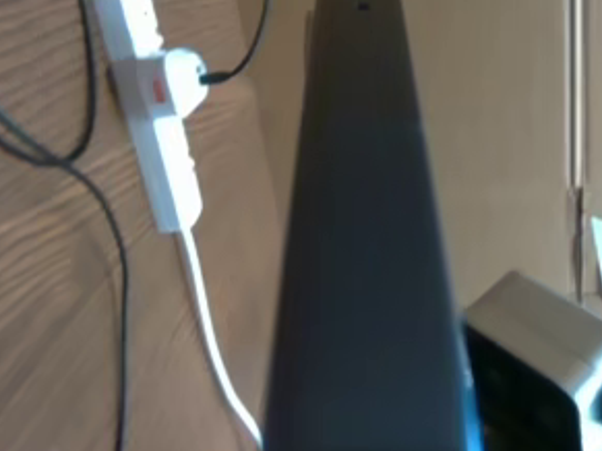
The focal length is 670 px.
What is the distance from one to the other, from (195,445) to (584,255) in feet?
2.058

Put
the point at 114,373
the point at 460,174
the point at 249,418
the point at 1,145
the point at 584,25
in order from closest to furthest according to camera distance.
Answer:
the point at 1,145, the point at 114,373, the point at 249,418, the point at 584,25, the point at 460,174

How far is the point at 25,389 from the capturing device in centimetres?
40.4

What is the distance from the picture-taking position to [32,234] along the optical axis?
1.401 feet

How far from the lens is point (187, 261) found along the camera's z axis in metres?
0.646

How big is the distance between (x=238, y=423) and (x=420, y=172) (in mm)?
706

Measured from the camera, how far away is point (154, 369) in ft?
1.858

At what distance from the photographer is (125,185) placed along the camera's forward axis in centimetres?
54.9

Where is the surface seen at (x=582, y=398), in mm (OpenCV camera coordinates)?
(66, 41, 151)

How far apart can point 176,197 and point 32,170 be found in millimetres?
166

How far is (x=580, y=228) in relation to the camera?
93.7 centimetres

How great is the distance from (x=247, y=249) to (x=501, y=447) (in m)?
0.650

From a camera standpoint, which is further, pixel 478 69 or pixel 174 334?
pixel 478 69

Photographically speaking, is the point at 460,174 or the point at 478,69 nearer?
the point at 478,69

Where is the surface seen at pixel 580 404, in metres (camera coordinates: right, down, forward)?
(0.066, 0.042, 0.151)

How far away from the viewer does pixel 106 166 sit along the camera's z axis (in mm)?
527

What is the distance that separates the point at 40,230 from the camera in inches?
17.20

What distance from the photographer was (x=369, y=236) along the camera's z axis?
0.235 feet

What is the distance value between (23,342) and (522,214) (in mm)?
726

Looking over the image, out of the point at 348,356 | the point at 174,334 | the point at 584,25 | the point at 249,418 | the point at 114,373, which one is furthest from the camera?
the point at 584,25

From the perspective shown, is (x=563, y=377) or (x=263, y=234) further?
(x=263, y=234)

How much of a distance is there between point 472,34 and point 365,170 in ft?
2.788

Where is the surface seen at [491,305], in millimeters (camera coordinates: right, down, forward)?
(51, 21, 176)
